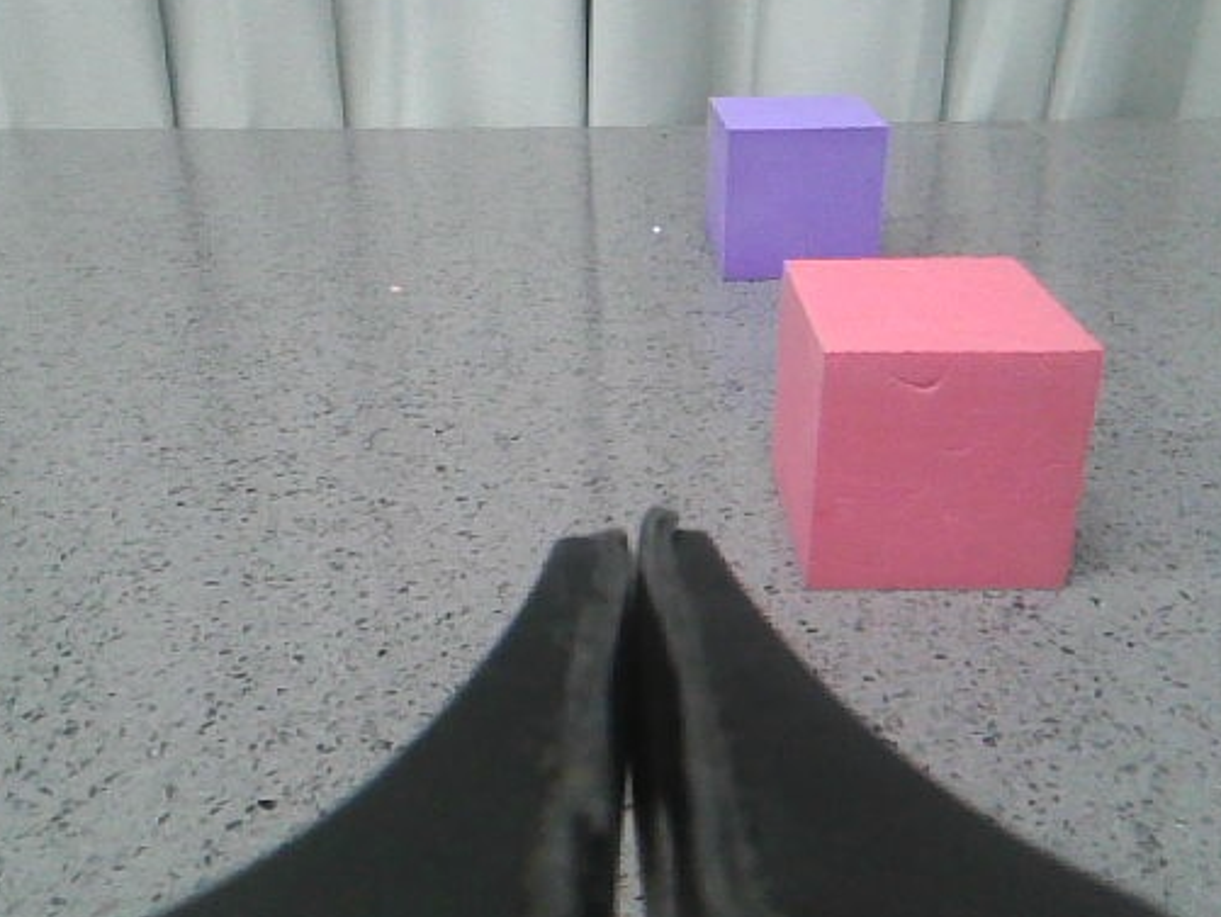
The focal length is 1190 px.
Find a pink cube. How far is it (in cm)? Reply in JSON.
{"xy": [937, 378], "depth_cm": 25.1}
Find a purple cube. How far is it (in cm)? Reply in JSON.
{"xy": [799, 164], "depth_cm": 44.5}
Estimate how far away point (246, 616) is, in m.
0.264
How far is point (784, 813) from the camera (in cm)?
7.0
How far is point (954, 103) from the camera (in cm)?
72.0
